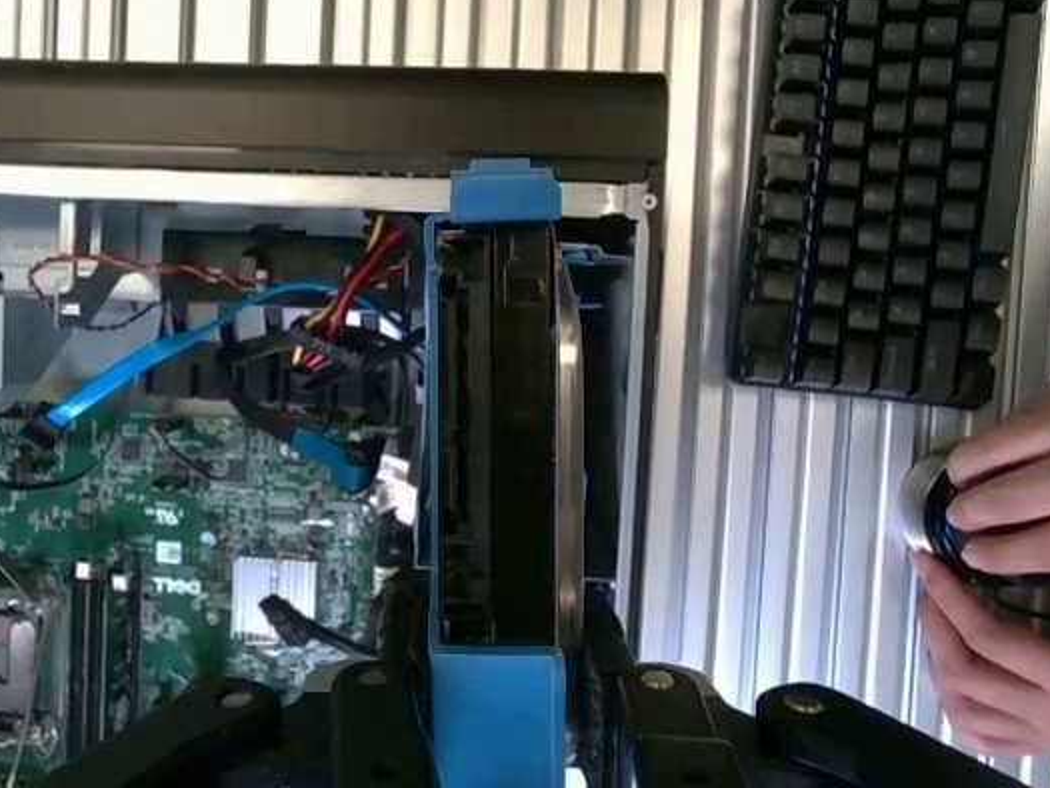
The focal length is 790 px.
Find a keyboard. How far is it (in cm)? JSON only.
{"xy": [907, 109], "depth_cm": 37.9}
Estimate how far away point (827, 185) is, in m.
0.379
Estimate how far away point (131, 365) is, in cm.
29.6
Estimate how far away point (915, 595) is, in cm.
41.5
